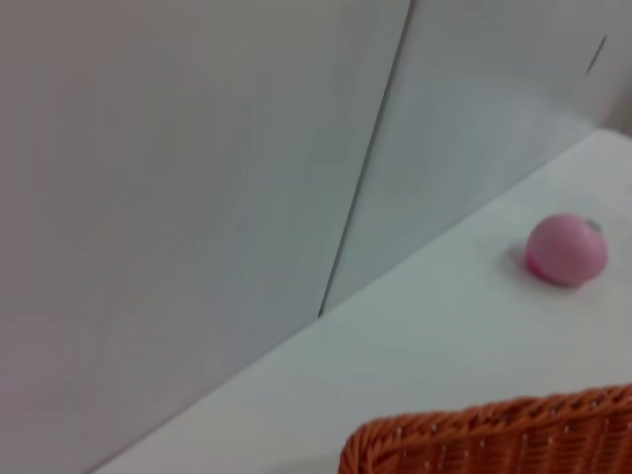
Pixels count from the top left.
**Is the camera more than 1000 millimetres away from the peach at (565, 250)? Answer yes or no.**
no

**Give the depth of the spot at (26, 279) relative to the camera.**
22.4 centimetres

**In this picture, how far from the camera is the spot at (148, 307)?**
28.6 centimetres

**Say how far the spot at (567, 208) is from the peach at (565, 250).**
17.9 centimetres

